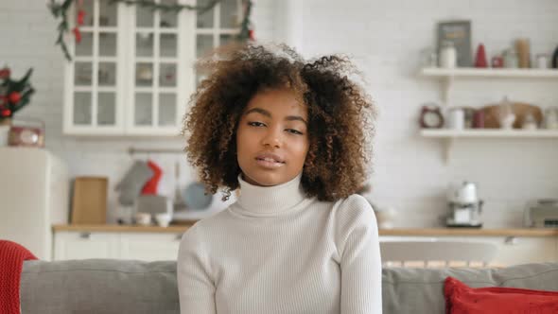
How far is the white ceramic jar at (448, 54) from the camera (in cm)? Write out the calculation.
Opposite edges: (447, 41), (447, 68)
Actual size ~ 17.8 cm
Size in the image = 68 - 41 = 27 px
Focal length ~ 740 px
Depth = focal length * actual size / size in the image = 740 * 17.8 / 27 = 487.9 cm
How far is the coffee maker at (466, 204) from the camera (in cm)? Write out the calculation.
Opposite edges: (466, 181), (466, 227)
Actual size ~ 28.3 cm
Size in the image = 227 - 181 = 46 px
Depth = focal length * actual size / size in the image = 740 * 28.3 / 46 = 455.3 cm
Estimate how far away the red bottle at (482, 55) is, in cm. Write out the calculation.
Opposite edges: (481, 43), (481, 68)
Actual size ~ 16.3 cm
Size in the image = 68 - 43 = 25 px
Depth = focal length * actual size / size in the image = 740 * 16.3 / 25 = 482.5 cm
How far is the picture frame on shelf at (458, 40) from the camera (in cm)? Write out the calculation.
Opposite edges: (457, 19), (458, 66)
Actual size ~ 31.0 cm
Size in the image = sqrt((458 - 457)**2 + (66 - 19)**2) = 47 px
Depth = focal length * actual size / size in the image = 740 * 31.0 / 47 = 488.1 cm
